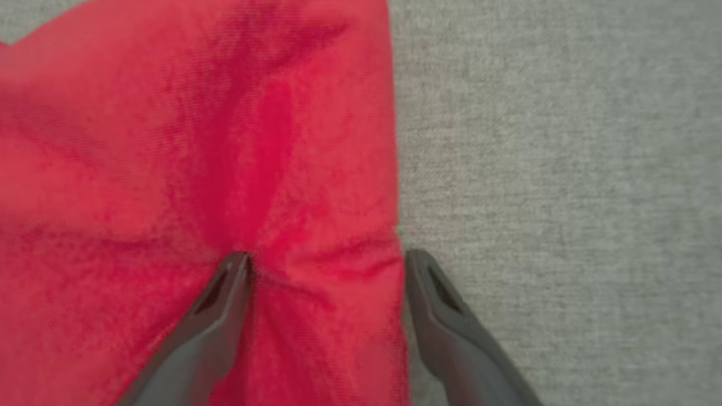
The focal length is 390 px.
Operator: Compute the depth of point (719, 332) in camera coordinates. In centimetres, please. Number only.
Robot: 9.3
Operator: Judge whether point (315, 101) lies more than 20 centimetres away from the camera. Reply YES or NO.
Robot: NO
Operator: Please verify whether the lens is less than 5 centimetres from point (498, 211). Reply YES or NO.
Robot: NO
Operator: Which object has the greater depth, point (604, 7) or point (690, 338)?
Robot: point (604, 7)
Operator: How far is point (124, 112) from point (719, 332), in centimetres? Number only.
Robot: 15.4
Operator: Estimate how far from the lens point (124, 112) is. In centimetres, please. Number only.
Robot: 9.8
Operator: What's the straight distance from point (604, 7) over to point (690, 338), in centimetres? Number only.
Robot: 8.9
